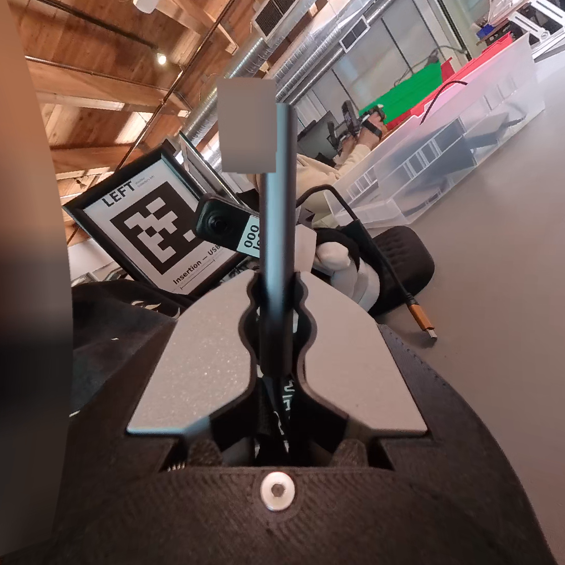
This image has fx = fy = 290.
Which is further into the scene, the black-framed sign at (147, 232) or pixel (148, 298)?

The black-framed sign at (147, 232) is the farther one.

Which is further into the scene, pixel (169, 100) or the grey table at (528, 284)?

Pixel (169, 100) is the farther one.

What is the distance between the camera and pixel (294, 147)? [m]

I'd estimate 0.111 m.

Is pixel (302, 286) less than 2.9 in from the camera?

no

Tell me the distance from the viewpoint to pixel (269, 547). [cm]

4.2 cm.

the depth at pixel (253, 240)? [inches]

That's 11.5 in.

